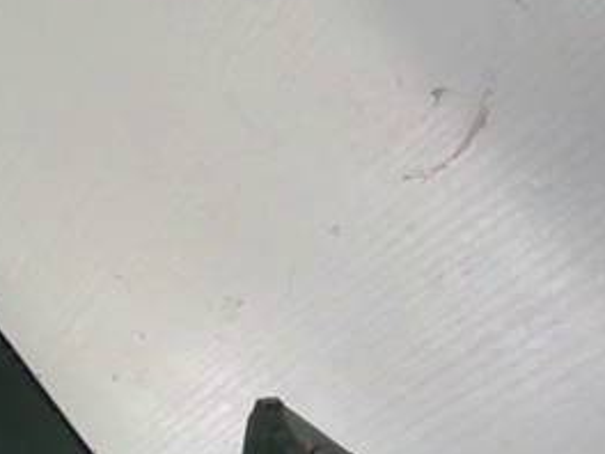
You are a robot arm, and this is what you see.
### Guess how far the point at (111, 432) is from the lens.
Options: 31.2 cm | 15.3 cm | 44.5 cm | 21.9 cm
44.5 cm

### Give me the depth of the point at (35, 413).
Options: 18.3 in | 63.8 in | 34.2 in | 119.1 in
18.3 in

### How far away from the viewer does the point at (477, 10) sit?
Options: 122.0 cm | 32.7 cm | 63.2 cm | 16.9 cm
32.7 cm

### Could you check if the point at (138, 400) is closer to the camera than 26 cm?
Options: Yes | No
No

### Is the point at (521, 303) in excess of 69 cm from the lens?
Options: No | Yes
No

